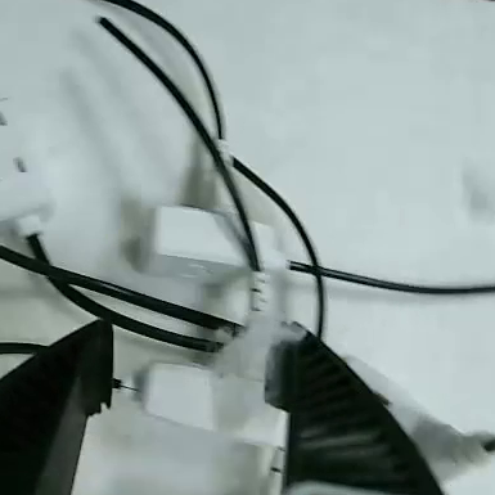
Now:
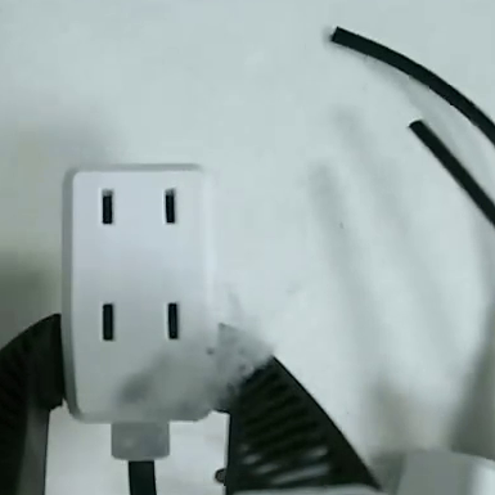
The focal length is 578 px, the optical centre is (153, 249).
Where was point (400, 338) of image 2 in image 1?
[133, 170]
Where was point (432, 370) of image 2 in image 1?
[158, 186]
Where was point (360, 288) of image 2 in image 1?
[102, 143]
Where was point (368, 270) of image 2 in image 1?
[106, 131]
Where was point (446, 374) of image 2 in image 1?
[168, 187]
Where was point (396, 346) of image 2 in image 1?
[131, 175]
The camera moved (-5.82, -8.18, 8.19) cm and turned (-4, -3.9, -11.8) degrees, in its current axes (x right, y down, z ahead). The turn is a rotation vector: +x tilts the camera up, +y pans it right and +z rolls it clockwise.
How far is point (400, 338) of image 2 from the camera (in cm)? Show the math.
Same point in image 1: (133, 170)
Lens distortion: small
With the camera's turn undone = (133, 170) rotated by (4, 3.9, 11.8) degrees = (193, 130)
Shift in y = 130 - 338 = -208 px
Pixels from centre = 130 - 249 = -119 px
Depth = (focal length * move down - pixels from centre * move ahead) / shift = (578 * (-8.18) - (-119) * 8.19) / (-208) = (-4728.04 - (-974.61)) / (-208) = -3753.43 / (-208) = 18.0 cm
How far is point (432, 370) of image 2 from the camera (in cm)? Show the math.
Same point in image 1: (158, 186)
Lens distortion: small
With the camera's turn undone = (158, 186) rotated by (4, 3.9, 11.8) degrees = (215, 151)
Shift in y = 151 - 370 = -219 px
Pixels from centre = 151 - 249 = -98 px
Depth = (focal length * move down - pixels from centre * move ahead) / shift = (578 * (-8.18) - (-98) * 8.19) / (-219) = (-4728.04 - (-802.62)) / (-219) = -3925.42 / (-219) = 17.9 cm
